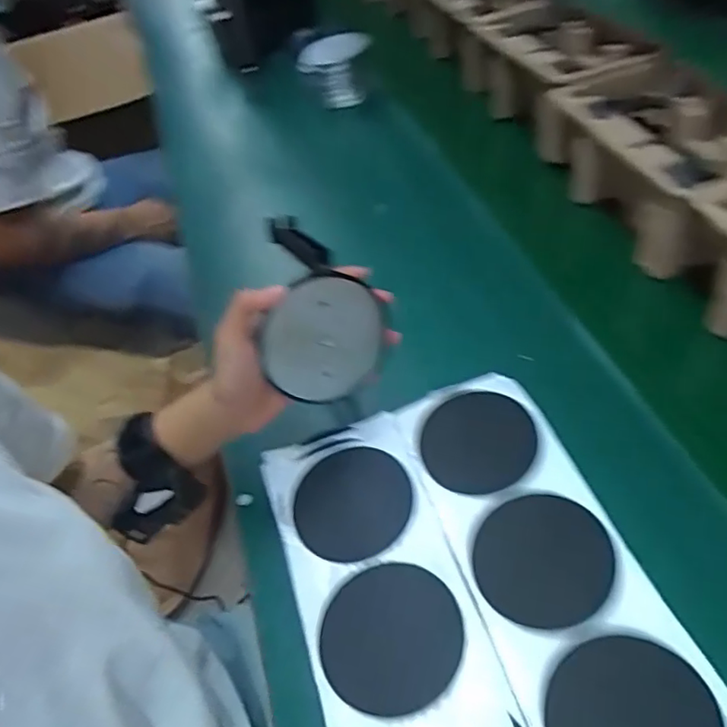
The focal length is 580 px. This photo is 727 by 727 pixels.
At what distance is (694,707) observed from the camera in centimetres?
32.6

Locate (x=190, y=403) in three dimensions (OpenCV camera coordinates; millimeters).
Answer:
(-123, 28, 415)

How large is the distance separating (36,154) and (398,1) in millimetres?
681

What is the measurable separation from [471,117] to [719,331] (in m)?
0.472

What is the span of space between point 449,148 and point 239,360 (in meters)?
0.576

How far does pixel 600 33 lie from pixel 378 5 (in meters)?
0.570

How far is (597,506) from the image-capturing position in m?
0.411

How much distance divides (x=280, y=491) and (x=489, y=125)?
0.599 metres

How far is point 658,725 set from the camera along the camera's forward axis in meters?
0.324

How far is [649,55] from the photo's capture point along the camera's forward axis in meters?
0.629

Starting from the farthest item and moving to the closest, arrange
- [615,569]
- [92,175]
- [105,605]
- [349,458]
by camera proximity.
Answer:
[92,175] > [349,458] > [615,569] > [105,605]

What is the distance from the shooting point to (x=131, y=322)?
3.195 ft

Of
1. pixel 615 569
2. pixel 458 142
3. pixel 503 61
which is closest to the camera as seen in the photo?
pixel 615 569

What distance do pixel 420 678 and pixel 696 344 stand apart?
14.81 inches

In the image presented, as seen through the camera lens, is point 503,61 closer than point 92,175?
Yes

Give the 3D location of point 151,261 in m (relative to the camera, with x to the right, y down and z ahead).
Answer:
(-0.366, -0.175, 1.005)

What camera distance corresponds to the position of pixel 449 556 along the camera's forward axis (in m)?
0.404

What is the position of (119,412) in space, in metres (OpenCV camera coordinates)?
(-0.369, 0.074, 0.878)

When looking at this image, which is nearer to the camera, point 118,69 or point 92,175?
point 92,175

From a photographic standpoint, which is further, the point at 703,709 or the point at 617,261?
the point at 617,261

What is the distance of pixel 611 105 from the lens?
24.42 inches

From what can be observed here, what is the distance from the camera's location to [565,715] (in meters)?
0.336

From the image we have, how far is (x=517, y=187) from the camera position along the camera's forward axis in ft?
2.478
